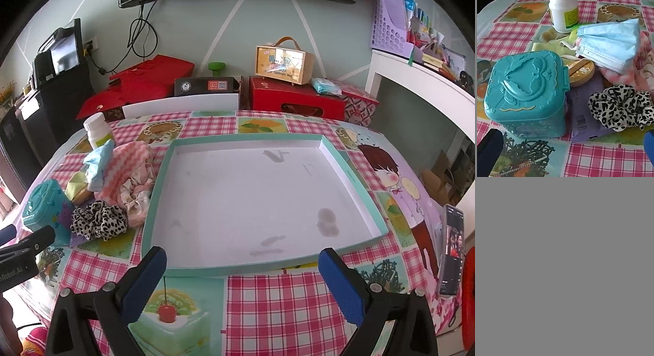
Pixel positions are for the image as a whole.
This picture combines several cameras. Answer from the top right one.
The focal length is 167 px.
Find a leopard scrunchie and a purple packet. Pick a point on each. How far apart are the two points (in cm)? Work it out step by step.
Leopard scrunchie: pixel (624, 106), depth ≈ 19.2 cm
Purple packet: pixel (582, 113), depth ≈ 20.2 cm
Offset in the image plane ≈ 5.1 cm
Depth offset = 20.2 - 19.2 = 1.0 cm
Total distance = √(offset in the image plane² + depth offset²) = √(5.1² + 1.0²) = 5.2 cm
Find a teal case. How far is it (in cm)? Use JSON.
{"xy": [526, 92], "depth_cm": 14.2}
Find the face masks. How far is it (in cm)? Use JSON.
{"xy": [610, 47], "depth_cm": 20.4}
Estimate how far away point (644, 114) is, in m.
0.178
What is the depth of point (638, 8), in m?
0.383
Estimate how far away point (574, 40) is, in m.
0.284
